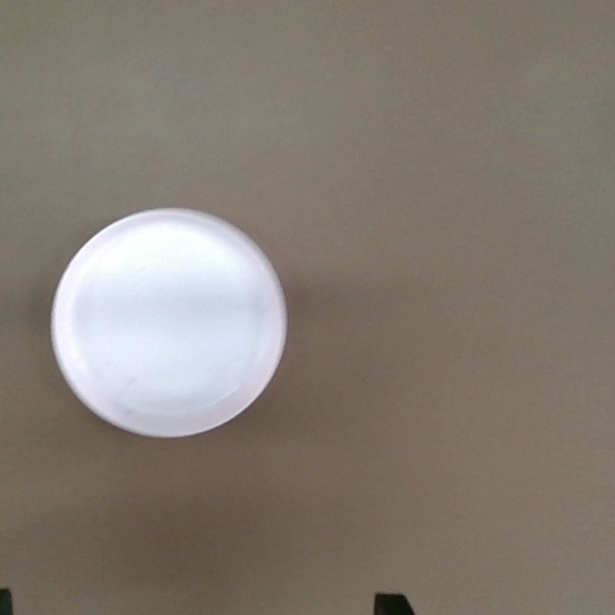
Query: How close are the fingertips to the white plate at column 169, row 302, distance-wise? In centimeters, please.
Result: 36.7
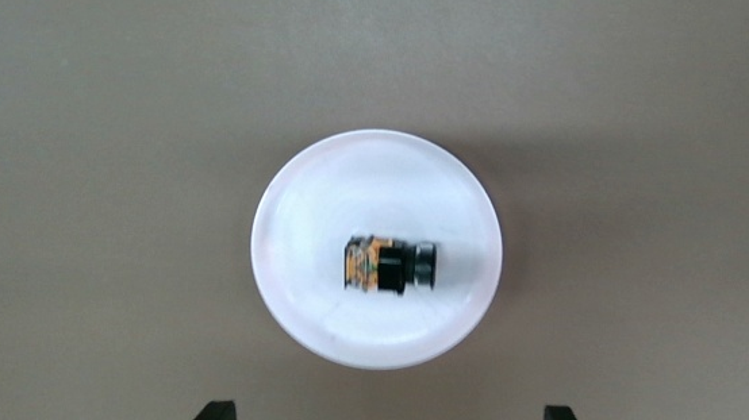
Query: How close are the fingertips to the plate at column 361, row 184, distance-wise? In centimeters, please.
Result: 24.5
